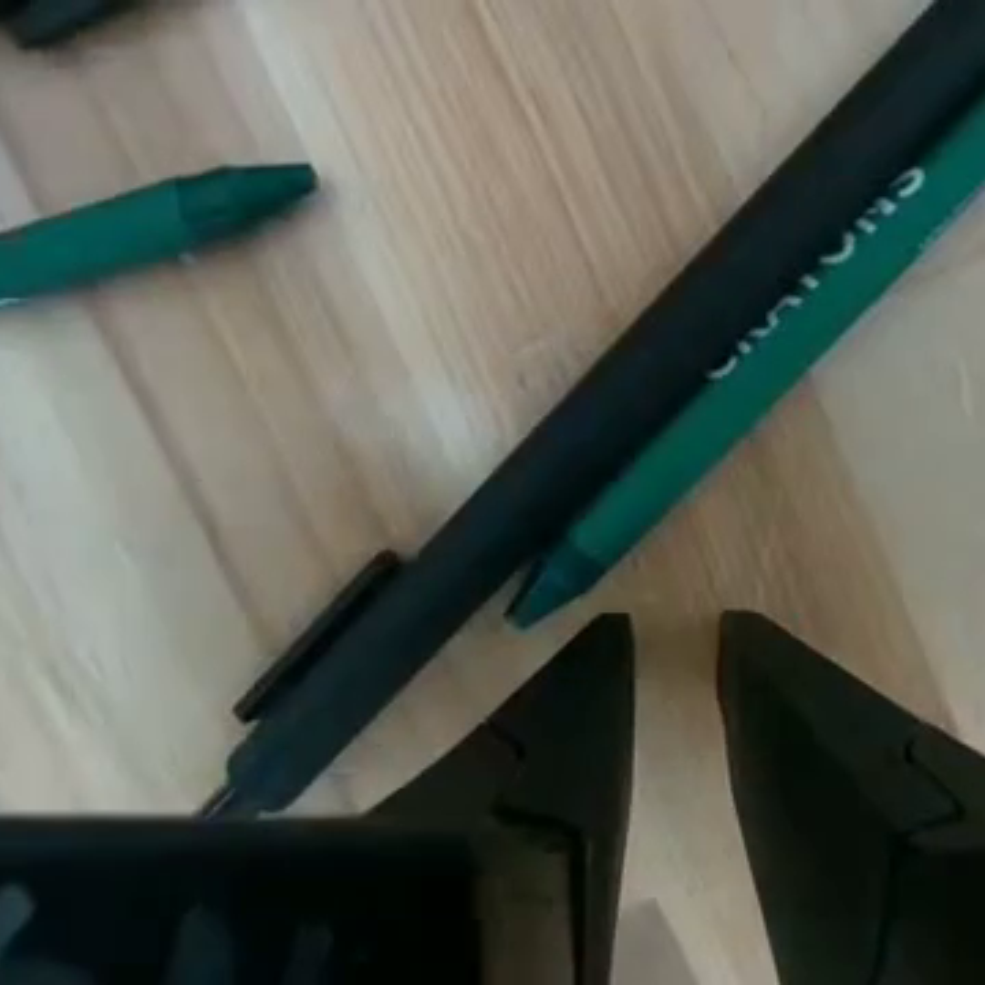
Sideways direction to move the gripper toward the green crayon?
Left
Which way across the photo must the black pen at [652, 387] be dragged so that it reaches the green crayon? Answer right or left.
Left
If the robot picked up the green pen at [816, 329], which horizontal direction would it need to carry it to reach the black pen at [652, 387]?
Left
